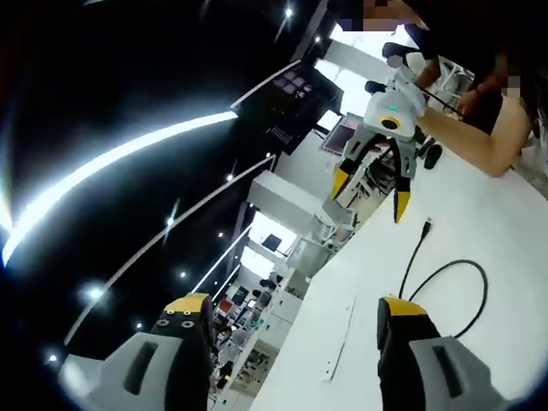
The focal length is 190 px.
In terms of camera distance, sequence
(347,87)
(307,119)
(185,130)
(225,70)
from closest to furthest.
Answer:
(307,119)
(185,130)
(225,70)
(347,87)

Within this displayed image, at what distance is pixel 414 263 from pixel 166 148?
270.8 cm

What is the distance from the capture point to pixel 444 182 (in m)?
0.352

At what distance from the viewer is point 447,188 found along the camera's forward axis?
332 mm

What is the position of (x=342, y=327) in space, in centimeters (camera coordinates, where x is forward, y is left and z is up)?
(48.1, -20.7, -38.4)

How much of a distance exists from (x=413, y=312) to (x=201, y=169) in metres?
3.326

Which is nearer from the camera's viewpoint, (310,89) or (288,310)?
(310,89)

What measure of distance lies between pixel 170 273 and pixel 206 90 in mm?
3472

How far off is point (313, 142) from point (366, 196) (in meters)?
2.828

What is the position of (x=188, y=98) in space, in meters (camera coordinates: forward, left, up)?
(1.925, 1.088, 1.328)

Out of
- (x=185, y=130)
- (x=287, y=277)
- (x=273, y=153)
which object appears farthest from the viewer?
(x=273, y=153)

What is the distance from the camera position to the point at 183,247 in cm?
355.8

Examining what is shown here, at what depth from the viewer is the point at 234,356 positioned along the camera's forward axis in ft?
7.188

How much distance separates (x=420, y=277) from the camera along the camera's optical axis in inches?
11.63

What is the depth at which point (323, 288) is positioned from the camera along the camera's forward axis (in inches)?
35.79

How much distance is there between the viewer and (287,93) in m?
0.830

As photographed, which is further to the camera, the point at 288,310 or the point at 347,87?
the point at 347,87

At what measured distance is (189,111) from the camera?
6.757 ft

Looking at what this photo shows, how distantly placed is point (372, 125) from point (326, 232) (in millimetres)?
3293

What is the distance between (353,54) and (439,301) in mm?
4760

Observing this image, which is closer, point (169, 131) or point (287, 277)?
point (169, 131)

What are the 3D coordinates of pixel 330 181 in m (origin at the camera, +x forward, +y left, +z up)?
(4.881, -1.499, 0.638)

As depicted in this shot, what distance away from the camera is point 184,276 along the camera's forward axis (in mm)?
3896
